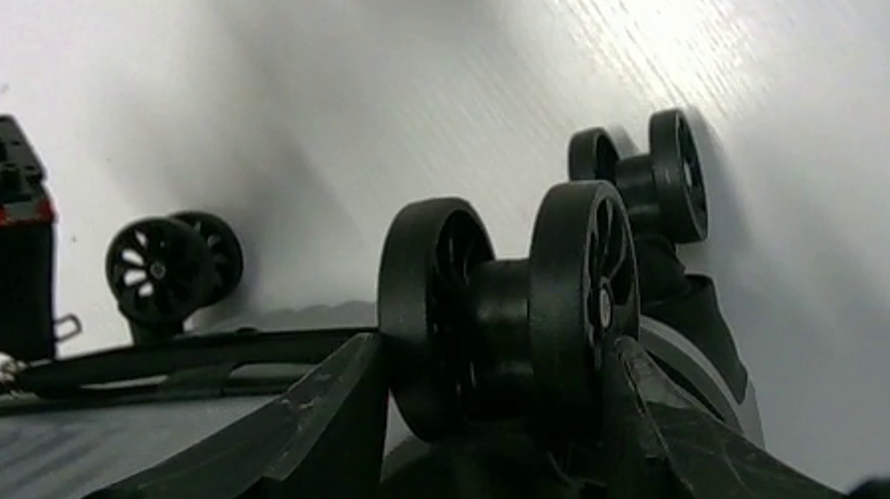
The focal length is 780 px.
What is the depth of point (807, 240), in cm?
31.4
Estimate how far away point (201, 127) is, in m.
0.40
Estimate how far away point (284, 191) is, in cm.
39.3
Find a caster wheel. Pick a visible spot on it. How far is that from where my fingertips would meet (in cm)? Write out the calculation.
Where the fingertips would meet: at (490, 359), depth ≈ 14.9 cm
Caster wheel: at (163, 272), depth ≈ 38.4 cm
Ahead = object depth − fingertip depth = 38.4 − 14.9 = 23.5 cm
Right of the fingertips ≈ -17.1 cm
Down from the fingertips ≈ -1.7 cm
Distance = √(ahead² + right² + down²) = √(23.5² + (-17.1)² + (-1.7)²) = 29.1 cm
